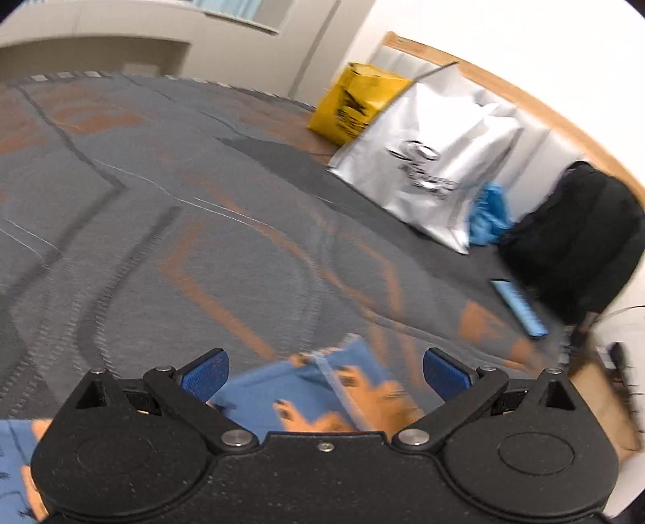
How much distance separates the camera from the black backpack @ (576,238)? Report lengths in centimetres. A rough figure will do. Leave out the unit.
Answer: 52
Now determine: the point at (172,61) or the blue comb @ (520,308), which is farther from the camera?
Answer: point at (172,61)
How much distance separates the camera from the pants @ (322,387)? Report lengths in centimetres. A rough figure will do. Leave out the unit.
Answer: 22
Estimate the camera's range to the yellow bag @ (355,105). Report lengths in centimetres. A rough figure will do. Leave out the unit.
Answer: 66
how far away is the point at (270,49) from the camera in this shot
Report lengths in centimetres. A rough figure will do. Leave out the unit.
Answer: 138
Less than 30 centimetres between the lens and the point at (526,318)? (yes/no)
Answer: No.
